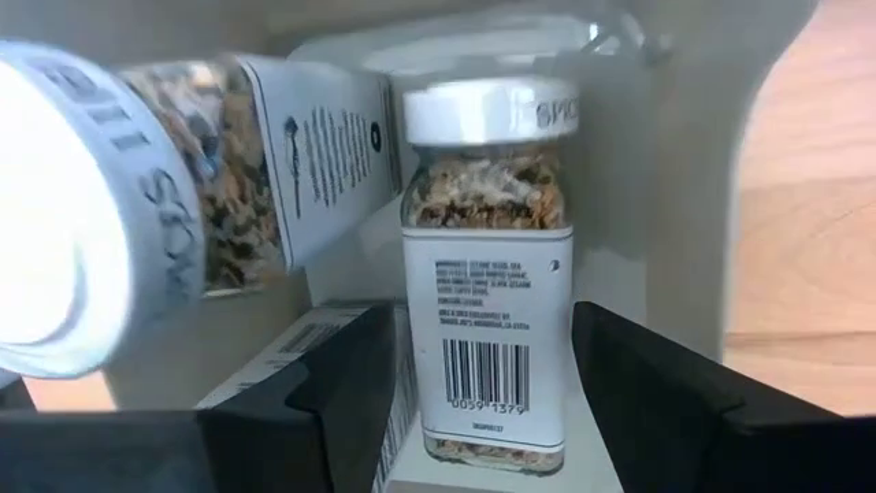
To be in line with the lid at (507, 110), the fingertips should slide 4 millimetres to the right.
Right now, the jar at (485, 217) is 29 millimetres from the gripper tips.
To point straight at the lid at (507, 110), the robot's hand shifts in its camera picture up.
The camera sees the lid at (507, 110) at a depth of 94 millimetres.
